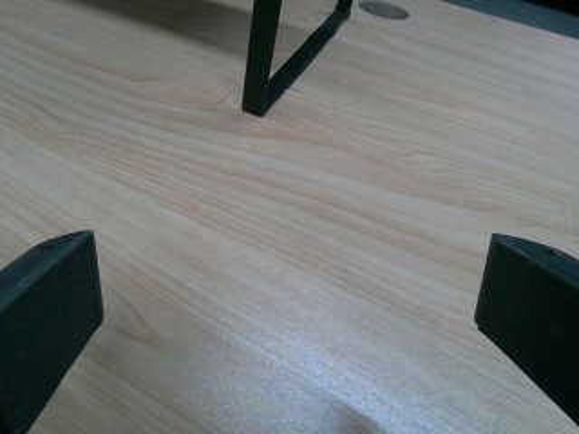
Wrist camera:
Q1. Please give distance of pixel [266, 322] from pixel [181, 335].
(a) 4.4cm
(b) 9.7cm
(c) 2.0cm
A1. (c)

Q2. Please give distance of pixel [189, 127] from pixel [408, 223].
(a) 2.2cm
(b) 8.4cm
(c) 4.3cm
(d) 1.1cm
A2. (b)

Q3. Please give distance of pixel [199, 123] from pixel [55, 199].
(a) 6.0cm
(b) 12.3cm
A3. (a)

Q4. Looking at this photo, what's the depth of pixel [266, 322]?
(a) 9.5cm
(b) 5.7cm
A4. (a)

Q5. Is the camera more than 20cm away from pixel [408, 223]?
(a) Yes
(b) No
A5. (b)

Q6. Which has the larger depth value, pixel [181, 335] or pixel [199, 123]?
(a) pixel [181, 335]
(b) pixel [199, 123]
A6. (b)

Q7. Camera-wise, pixel [174, 49] or pixel [55, 199], which is closer?
(a) pixel [55, 199]
(b) pixel [174, 49]
A7. (a)

